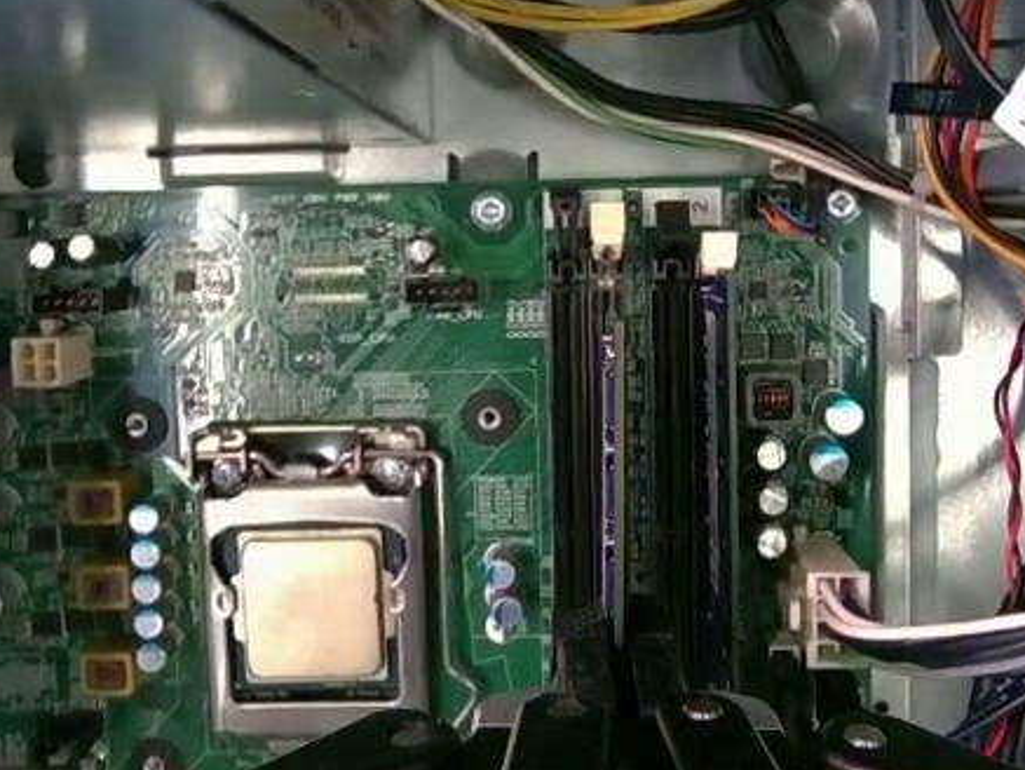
Q1. How much jaw opening does the square silver processor socket near x=310, y=625 require? Round it.
A1. 0.03m

Q2. The square silver processor socket near x=310, y=625 — depth? Round it.
A2. 0.19m

